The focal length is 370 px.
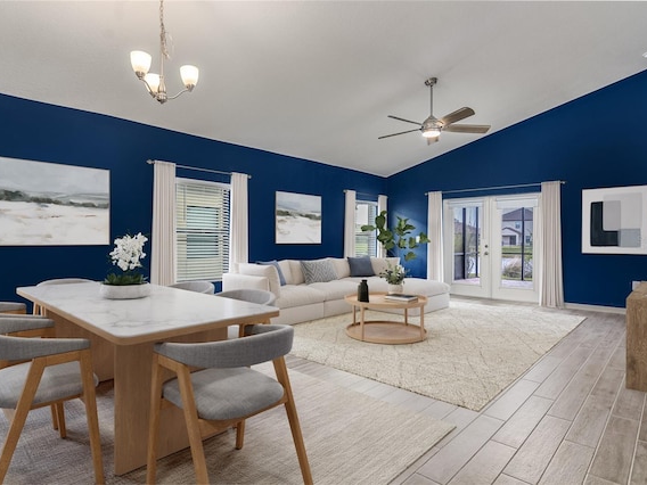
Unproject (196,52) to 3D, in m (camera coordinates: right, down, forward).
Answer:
(-1.23, -1.84, 3.58)

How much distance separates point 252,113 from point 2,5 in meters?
2.65

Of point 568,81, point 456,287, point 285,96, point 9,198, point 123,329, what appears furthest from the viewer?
point 456,287

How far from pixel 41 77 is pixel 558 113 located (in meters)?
7.42

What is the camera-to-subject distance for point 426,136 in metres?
4.55

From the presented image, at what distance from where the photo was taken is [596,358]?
3.78 m

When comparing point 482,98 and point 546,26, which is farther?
point 482,98

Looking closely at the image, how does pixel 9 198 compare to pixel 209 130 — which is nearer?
pixel 9 198

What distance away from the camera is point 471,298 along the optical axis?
295 inches

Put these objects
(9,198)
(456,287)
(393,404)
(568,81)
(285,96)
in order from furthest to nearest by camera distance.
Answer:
(456,287) > (568,81) > (285,96) > (9,198) > (393,404)

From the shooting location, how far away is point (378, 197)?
8605mm

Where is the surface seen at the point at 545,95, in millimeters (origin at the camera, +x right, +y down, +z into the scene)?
(3475, -2320, 5949)

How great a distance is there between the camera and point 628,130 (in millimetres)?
5870

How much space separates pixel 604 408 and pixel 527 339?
1788mm

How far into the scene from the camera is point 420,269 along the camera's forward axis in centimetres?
831

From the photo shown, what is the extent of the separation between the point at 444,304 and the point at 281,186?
342 cm

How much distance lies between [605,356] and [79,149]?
607 cm

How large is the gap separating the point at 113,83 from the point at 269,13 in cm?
187

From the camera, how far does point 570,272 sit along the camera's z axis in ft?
21.1

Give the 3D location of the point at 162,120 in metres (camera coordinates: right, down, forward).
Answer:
(-2.07, -1.57, 4.73)

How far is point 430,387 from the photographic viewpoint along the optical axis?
117 inches

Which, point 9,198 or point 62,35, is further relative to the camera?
point 9,198

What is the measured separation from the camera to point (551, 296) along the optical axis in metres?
6.50
